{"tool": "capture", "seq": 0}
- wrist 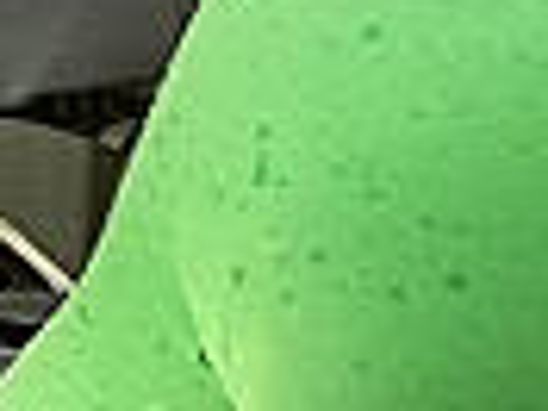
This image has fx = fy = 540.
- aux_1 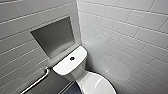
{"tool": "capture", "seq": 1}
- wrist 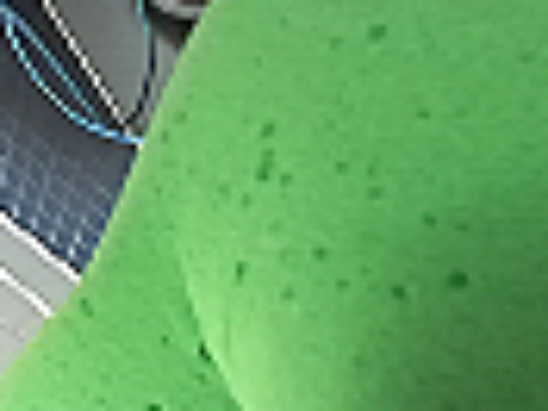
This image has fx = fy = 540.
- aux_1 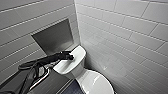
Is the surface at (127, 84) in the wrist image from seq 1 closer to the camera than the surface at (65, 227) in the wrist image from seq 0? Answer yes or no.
No.
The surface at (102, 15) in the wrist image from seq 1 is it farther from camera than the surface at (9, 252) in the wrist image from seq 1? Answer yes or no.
No.
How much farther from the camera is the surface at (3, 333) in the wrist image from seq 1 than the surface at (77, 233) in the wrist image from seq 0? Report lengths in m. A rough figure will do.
0.70m.
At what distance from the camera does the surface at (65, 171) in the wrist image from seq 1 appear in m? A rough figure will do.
1.01m.
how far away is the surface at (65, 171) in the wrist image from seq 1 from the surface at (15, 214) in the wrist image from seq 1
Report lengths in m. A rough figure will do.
0.24m.
